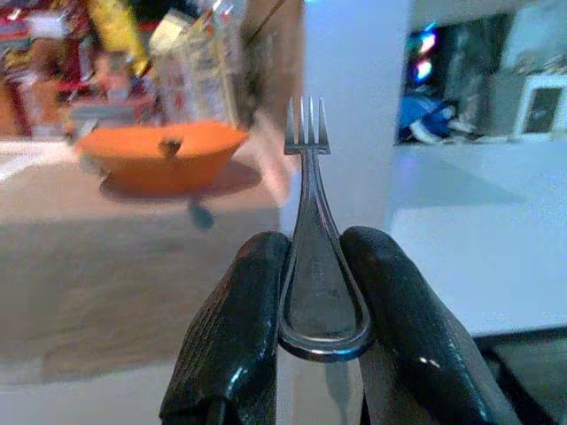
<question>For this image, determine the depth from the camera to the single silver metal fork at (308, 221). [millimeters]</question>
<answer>104 mm</answer>
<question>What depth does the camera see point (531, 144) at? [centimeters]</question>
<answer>98.4 cm</answer>
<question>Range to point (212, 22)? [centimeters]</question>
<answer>59.0 cm</answer>
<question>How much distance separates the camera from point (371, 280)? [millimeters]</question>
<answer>75 mm</answer>
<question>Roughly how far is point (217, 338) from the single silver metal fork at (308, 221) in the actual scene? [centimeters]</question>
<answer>5.1 cm</answer>
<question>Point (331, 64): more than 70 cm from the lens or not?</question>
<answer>no</answer>
